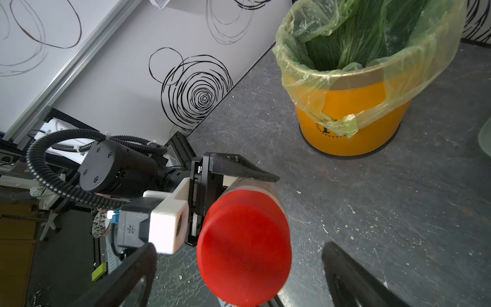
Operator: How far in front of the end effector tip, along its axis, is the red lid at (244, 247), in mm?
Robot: Roughly 11 mm.
